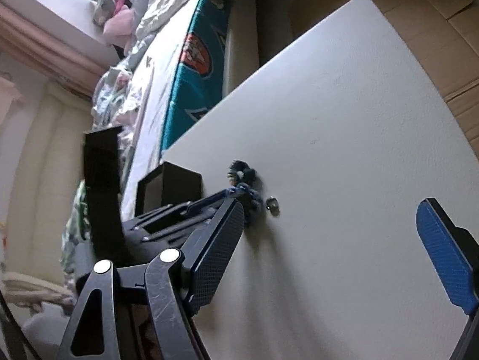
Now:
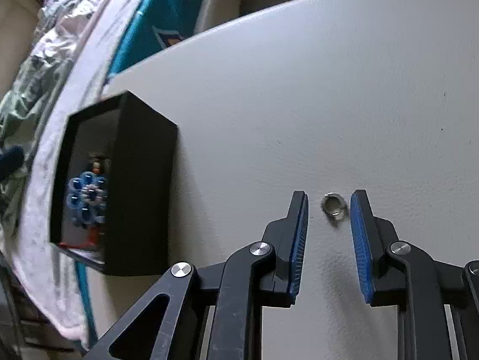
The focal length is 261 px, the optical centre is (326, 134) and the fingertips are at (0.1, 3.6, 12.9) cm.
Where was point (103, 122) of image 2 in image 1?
[155, 184]
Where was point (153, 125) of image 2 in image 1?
[184, 179]
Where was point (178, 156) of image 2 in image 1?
[203, 196]
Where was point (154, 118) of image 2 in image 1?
[184, 174]
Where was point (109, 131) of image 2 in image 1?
[158, 189]
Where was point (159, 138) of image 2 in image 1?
[189, 185]
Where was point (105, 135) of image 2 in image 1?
[157, 192]
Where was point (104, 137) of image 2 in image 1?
[157, 194]
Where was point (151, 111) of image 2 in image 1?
[182, 170]
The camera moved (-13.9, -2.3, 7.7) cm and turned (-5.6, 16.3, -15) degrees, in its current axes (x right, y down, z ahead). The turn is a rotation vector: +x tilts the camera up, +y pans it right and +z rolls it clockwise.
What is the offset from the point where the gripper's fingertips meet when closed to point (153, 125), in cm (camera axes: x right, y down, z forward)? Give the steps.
Match in image 1: (184, 179)
Lens distortion: too large to triangulate
Depth ≈ 15.4 cm
Right of the camera ≈ -12.1 cm
Down from the camera ≈ -0.6 cm
Offset = (right, down, depth) − fingertips = (-12.1, -0.6, 15.4) − (0.1, 3.6, 12.9) = (-12.2, -4.2, 2.5) cm
Between the fingers? no
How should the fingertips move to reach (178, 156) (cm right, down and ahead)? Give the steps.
Match in image 1: (203, 196)
Lens distortion: too large to triangulate
Depth ≈ 17.3 cm
Right of the camera ≈ -11.1 cm
Down from the camera ≈ 1.7 cm
Offset = (right, down, depth) − fingertips = (-11.1, 1.7, 17.3) − (0.1, 3.6, 12.9) = (-11.2, -1.9, 4.4) cm
Between the fingers? no
